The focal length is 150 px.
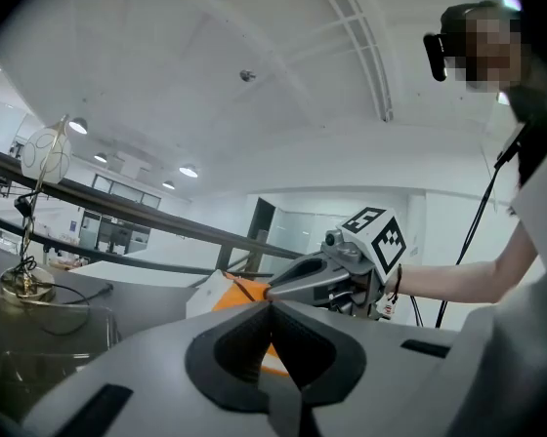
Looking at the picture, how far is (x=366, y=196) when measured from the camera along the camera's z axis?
346.5 cm

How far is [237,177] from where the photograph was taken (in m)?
3.879

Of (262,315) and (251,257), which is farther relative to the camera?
(251,257)

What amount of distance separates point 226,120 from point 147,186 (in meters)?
4.410

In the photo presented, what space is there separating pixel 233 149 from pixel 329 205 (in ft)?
10.120

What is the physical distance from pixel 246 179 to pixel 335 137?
7.317ft

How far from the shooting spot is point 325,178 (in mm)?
2394

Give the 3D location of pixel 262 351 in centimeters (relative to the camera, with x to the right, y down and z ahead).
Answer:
(-0.8, 9.5, 8.2)

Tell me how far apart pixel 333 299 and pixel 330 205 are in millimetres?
4165

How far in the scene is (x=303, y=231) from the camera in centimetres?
442.0

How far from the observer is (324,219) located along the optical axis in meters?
4.118

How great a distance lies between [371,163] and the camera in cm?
198.7

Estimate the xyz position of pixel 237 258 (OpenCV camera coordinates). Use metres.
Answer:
(-0.707, 0.782, 2.801)

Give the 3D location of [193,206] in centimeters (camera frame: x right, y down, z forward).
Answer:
(-317.0, -52.2, 547.0)

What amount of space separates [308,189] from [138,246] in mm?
6306

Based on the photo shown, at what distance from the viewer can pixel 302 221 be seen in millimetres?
4536

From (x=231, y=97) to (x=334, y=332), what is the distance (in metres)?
3.492

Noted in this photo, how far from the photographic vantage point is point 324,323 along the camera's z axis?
0.066 meters

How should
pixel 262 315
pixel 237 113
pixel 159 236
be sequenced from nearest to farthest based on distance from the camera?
pixel 262 315 < pixel 237 113 < pixel 159 236

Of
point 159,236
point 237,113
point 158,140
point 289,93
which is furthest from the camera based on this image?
point 159,236

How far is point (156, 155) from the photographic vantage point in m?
4.125

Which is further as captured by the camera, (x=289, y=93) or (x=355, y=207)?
(x=355, y=207)
